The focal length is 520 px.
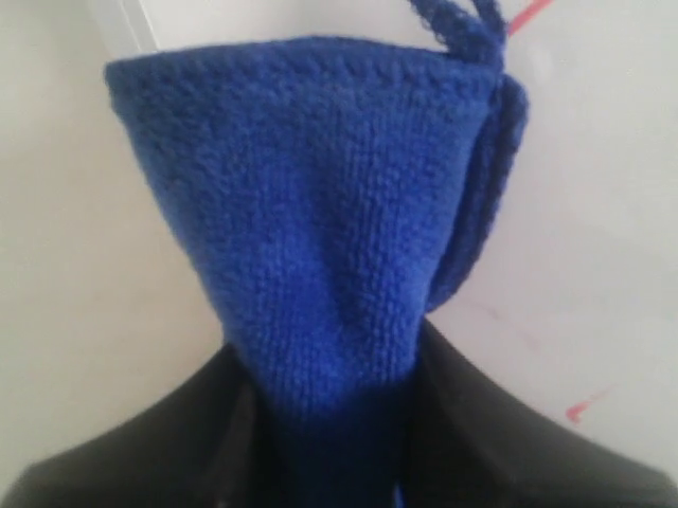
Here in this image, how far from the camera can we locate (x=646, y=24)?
9.6cm

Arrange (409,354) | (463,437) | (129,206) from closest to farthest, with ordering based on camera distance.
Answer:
1. (463,437)
2. (409,354)
3. (129,206)

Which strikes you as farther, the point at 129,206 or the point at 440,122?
the point at 129,206

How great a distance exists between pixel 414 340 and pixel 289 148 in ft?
0.138

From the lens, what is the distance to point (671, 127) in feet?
0.328

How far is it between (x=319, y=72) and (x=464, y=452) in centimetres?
5.5

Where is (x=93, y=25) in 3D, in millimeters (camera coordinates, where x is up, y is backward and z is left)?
(51, -132, 61)

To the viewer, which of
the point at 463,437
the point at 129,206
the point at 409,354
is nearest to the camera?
the point at 463,437

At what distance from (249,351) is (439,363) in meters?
0.034

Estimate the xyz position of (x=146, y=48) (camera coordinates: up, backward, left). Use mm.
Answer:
(45, -129, 46)

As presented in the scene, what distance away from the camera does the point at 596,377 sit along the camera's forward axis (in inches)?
4.64

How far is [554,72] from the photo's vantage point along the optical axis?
103 mm

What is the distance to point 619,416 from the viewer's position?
4.68 inches

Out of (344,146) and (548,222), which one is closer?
(344,146)

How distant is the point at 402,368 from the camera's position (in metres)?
0.093

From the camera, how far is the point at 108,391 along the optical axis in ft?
0.544

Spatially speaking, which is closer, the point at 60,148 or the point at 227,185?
the point at 227,185

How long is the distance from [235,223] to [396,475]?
60mm

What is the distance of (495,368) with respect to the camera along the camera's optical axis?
4.89 inches

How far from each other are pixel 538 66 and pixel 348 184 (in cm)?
5.1

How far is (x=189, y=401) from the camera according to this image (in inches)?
3.16

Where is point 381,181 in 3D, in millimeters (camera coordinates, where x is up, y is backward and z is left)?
(8, -80, -7)

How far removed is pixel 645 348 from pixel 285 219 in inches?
3.35
